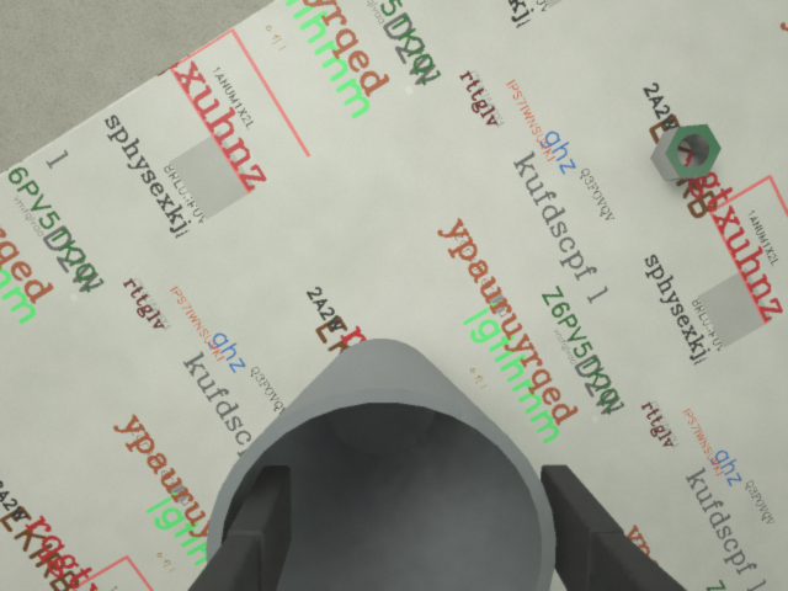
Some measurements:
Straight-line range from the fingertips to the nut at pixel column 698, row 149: 173mm.
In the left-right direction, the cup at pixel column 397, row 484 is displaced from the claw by 3mm to the left.
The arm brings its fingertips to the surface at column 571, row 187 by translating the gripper 69mm to the right, 90mm up and 78mm forward.
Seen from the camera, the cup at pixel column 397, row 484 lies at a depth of 176mm.
